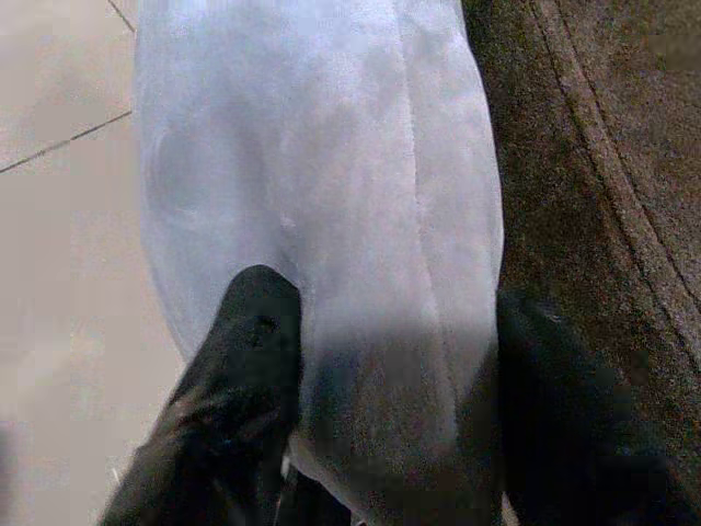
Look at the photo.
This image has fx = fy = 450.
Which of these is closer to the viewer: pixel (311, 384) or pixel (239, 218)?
pixel (311, 384)
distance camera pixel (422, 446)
67 millimetres
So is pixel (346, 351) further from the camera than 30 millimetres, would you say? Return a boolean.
true
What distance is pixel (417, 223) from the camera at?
72 millimetres
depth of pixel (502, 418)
74 millimetres
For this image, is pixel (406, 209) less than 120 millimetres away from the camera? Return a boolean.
true
